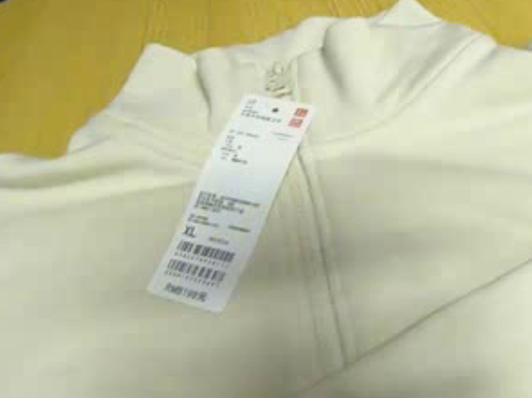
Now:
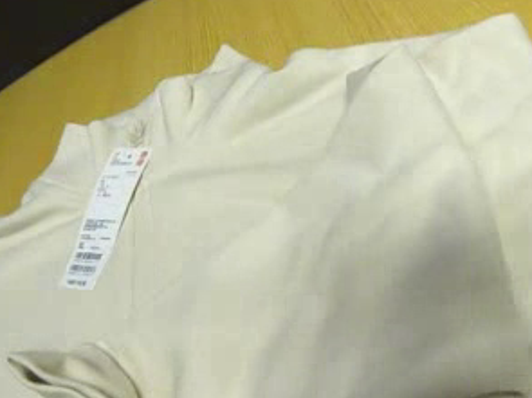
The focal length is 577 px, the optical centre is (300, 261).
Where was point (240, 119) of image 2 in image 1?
[467, 101]
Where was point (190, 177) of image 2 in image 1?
[392, 162]
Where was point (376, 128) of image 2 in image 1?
out of view
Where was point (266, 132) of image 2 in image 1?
[504, 124]
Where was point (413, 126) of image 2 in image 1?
out of view
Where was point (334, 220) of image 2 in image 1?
out of view
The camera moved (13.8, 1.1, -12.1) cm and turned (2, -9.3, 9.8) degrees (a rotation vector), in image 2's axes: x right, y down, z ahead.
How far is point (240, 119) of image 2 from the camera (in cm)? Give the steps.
In image 1: (467, 101)
Lens distortion: too large to triangulate
Depth ≈ 35.6 cm
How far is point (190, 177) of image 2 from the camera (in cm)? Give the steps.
In image 1: (392, 162)
Lens distortion: too large to triangulate
Depth ≈ 35.3 cm
